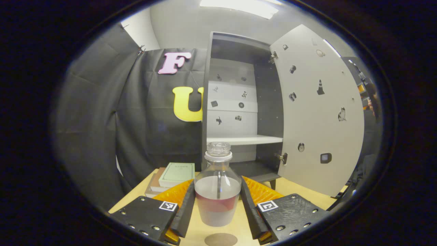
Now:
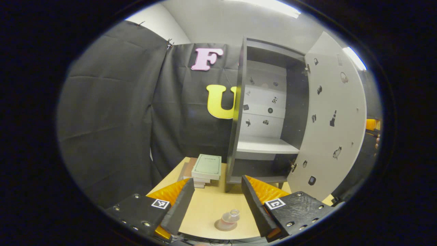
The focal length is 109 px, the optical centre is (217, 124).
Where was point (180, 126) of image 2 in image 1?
[146, 133]
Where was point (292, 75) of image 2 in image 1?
[259, 69]
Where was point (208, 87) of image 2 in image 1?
[174, 90]
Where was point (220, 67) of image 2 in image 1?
[187, 70]
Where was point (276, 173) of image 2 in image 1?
[263, 171]
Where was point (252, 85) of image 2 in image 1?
[219, 81]
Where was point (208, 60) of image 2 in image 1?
[175, 64]
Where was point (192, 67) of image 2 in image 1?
[159, 71]
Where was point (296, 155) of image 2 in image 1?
[281, 144]
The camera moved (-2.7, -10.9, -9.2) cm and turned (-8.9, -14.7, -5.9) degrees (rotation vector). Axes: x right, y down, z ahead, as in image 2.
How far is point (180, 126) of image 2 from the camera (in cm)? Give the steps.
Match in image 1: (146, 133)
Lens distortion: too large to triangulate
Depth by eye ≈ 93.5 cm
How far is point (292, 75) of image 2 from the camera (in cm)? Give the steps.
Match in image 1: (259, 69)
Lens distortion: too large to triangulate
Depth by eye ≈ 55.9 cm
